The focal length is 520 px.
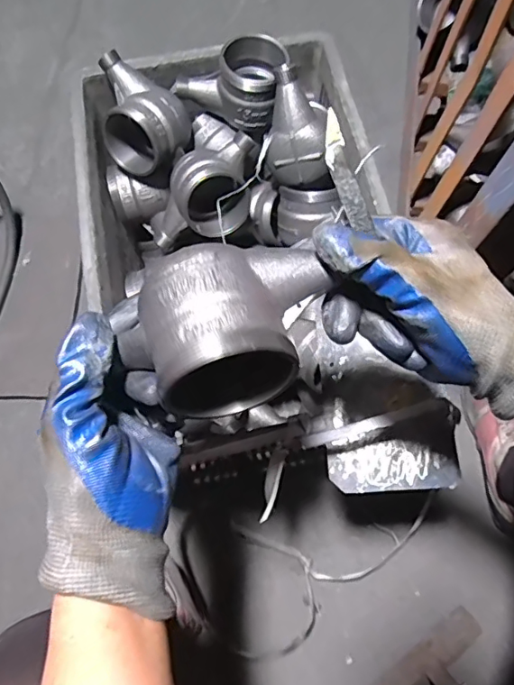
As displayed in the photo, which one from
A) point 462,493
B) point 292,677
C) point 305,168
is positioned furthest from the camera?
point 462,493

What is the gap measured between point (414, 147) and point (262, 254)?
55.6 centimetres

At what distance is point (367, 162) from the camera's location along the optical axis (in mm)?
568

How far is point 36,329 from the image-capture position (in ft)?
2.561

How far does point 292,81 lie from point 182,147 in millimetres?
152

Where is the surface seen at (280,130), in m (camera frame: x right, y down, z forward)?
(0.026, -0.232, 0.566)

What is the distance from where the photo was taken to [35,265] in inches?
31.51

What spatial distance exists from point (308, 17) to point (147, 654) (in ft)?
3.592

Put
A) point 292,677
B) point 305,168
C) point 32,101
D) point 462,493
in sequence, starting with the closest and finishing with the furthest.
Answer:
point 305,168
point 292,677
point 462,493
point 32,101

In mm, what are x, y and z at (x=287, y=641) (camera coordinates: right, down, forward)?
(38, 381, 660)

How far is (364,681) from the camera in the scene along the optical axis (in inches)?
25.93

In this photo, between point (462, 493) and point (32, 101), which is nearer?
point (462, 493)

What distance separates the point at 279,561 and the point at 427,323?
52.7 centimetres

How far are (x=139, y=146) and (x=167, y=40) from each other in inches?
18.62

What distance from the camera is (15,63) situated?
936 millimetres

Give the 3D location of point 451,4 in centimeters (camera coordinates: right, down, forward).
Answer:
(25.0, -43.5, 66.8)

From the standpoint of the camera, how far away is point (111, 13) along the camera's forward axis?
0.950 m

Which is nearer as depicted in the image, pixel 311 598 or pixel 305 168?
pixel 305 168

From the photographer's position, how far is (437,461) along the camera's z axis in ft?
1.556

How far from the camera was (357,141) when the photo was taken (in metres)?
0.580

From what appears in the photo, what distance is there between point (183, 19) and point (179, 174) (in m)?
0.572

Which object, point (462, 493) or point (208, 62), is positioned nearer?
point (208, 62)

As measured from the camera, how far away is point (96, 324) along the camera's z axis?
0.282 metres
